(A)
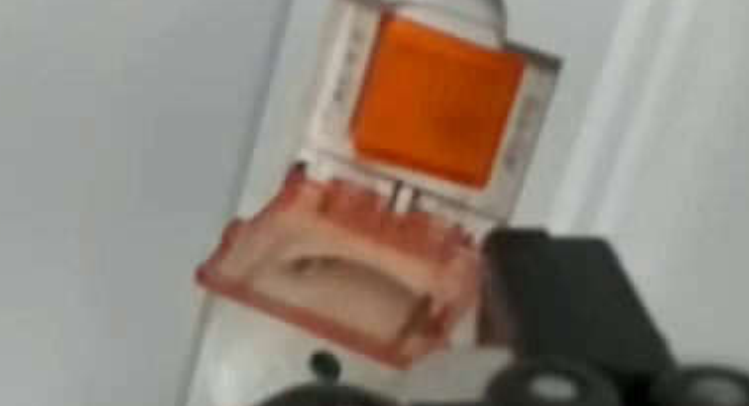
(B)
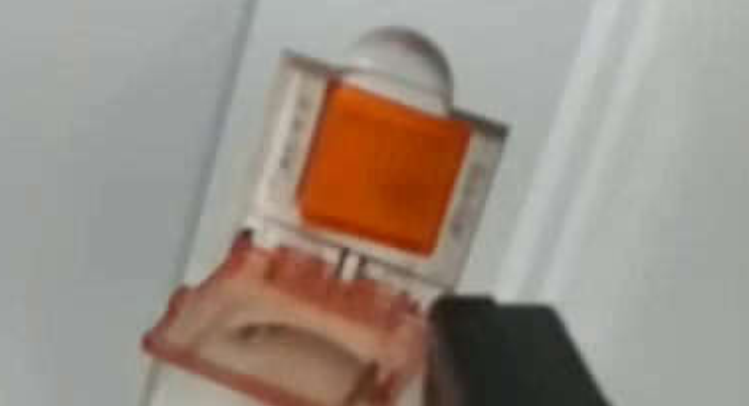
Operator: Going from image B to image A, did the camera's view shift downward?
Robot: yes
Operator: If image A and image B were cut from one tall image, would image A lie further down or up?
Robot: down
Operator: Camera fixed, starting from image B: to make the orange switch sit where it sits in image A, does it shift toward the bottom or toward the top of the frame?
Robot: toward the top
